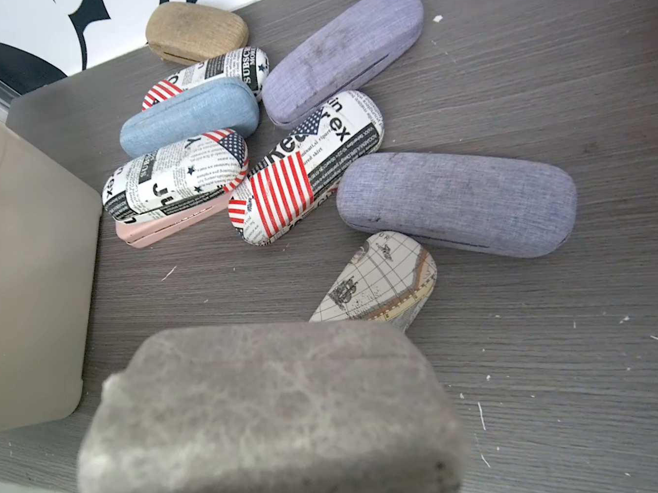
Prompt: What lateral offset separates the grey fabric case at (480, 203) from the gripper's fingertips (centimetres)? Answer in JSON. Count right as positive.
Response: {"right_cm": 13.2}

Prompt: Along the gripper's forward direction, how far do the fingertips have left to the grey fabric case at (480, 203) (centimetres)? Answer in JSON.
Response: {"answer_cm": 15.8}

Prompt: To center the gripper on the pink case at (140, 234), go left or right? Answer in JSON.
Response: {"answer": "left"}

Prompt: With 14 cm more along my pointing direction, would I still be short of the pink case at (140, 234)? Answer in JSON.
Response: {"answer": true}

